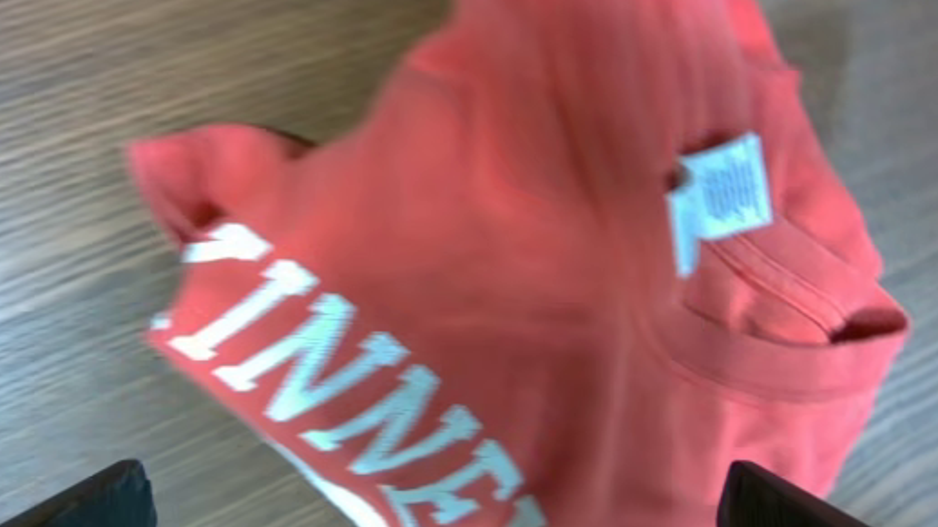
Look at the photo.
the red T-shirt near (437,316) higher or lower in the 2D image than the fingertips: higher
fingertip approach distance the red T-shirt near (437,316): 2.4 inches
